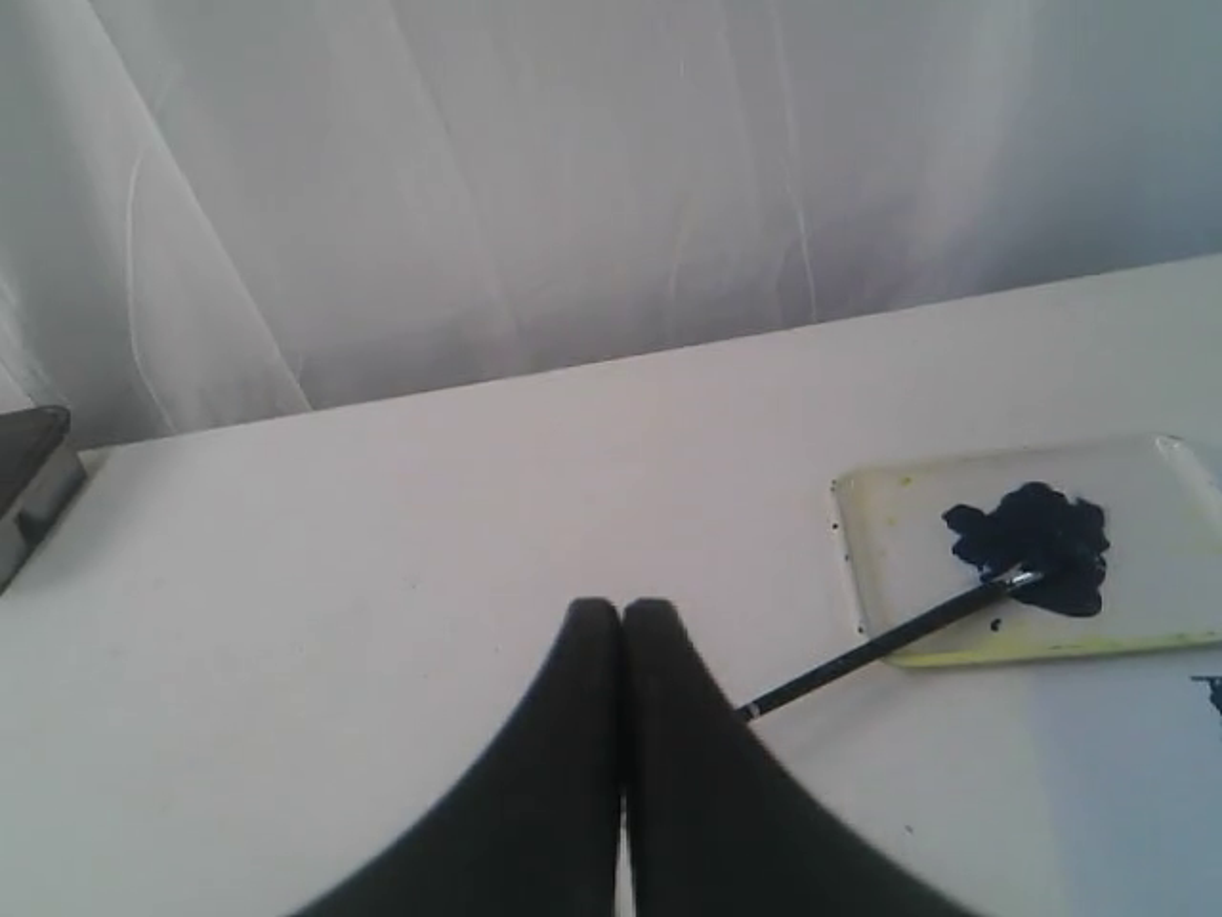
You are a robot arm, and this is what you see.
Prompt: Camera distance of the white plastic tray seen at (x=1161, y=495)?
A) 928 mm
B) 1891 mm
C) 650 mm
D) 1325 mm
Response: C

